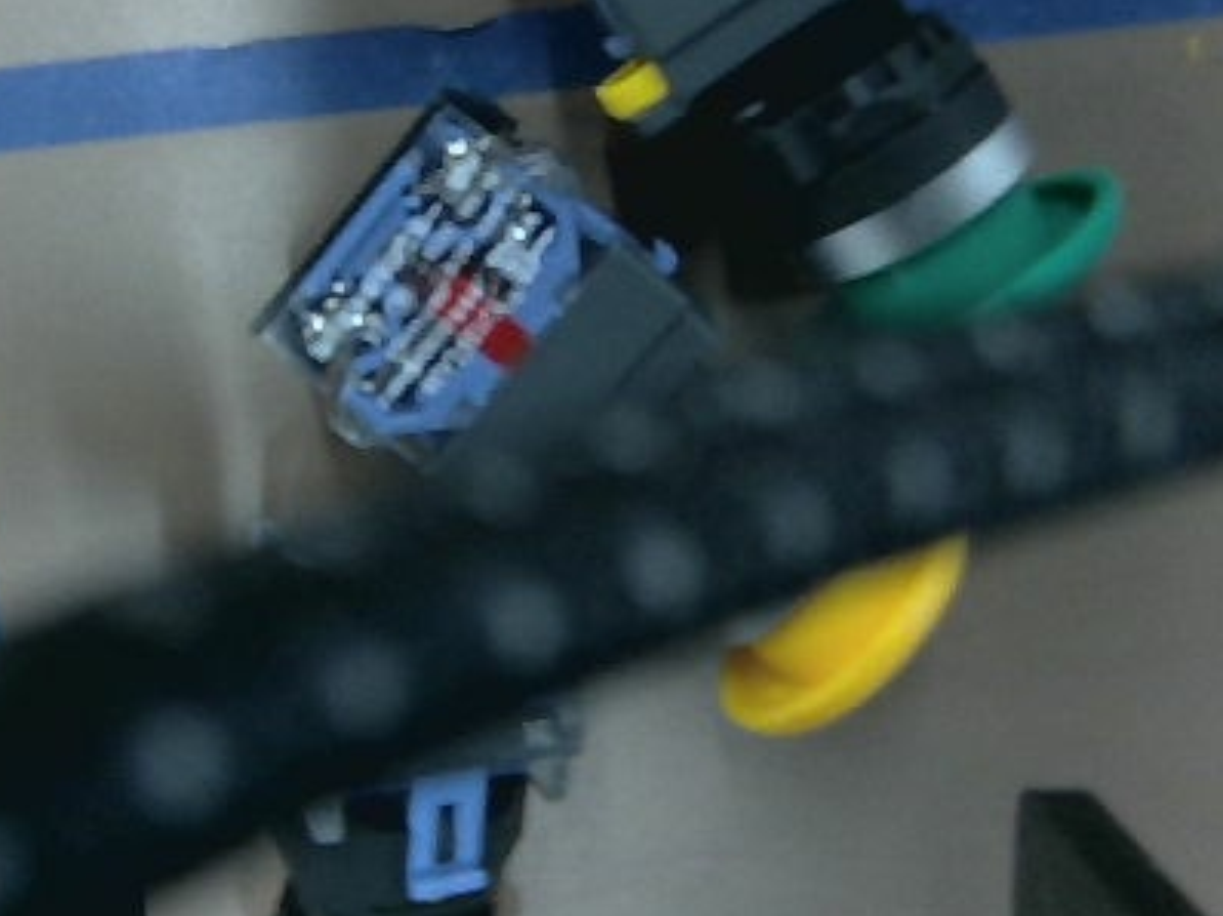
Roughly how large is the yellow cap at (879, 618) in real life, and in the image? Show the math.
Physical size ≈ 3.1 cm
Opposite edges: (735, 721), (965, 557)
Apparent size = √((965 − 735)² + (721 − 557)²) = 282 px
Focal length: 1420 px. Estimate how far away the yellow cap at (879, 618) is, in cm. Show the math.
Depth = focal length × physical size ÷ apparent size = 1420 × 3.1 ÷ 282 = 15.6 cm
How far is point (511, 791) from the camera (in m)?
0.160
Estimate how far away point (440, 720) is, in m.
0.146
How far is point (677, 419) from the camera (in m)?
0.153
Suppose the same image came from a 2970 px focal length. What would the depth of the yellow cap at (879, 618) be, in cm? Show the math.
Depth = focal length × physical size ÷ apparent size = 2970 × 3.1 ÷ 282 = 32.6 cm
